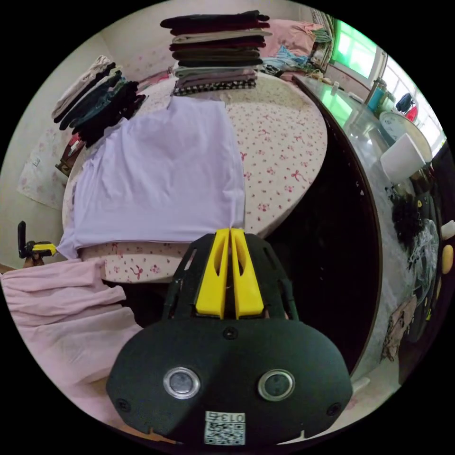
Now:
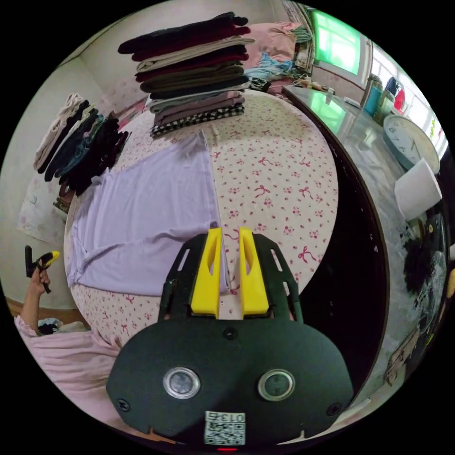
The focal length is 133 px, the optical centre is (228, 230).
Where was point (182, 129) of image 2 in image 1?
[200, 93]
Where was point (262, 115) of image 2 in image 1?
[270, 91]
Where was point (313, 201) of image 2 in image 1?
[305, 145]
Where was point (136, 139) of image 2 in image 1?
[155, 99]
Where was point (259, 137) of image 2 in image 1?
[265, 103]
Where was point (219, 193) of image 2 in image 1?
[228, 130]
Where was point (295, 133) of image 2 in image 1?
[295, 105]
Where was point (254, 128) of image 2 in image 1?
[262, 97]
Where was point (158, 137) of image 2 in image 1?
[177, 97]
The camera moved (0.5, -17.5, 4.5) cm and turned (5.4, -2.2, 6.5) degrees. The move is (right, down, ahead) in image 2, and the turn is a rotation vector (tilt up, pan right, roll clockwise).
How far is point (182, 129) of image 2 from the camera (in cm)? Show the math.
In image 1: (200, 93)
Lens distortion: too large to triangulate
Depth by eye ≈ 46.3 cm
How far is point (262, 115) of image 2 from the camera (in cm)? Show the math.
In image 1: (270, 91)
Lens distortion: too large to triangulate
Depth by eye ≈ 41.4 cm
